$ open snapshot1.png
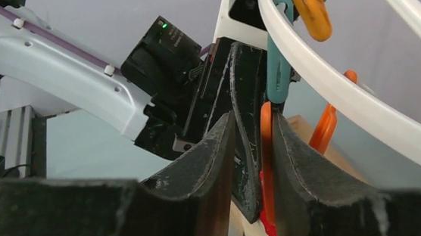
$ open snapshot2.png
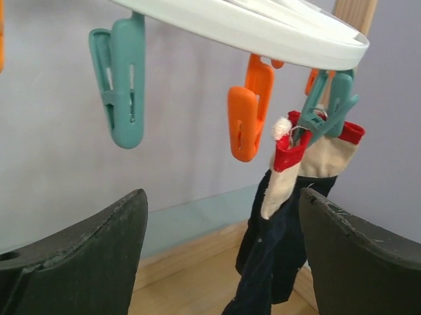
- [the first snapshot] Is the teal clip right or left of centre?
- right
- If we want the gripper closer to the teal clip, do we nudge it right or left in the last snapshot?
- left
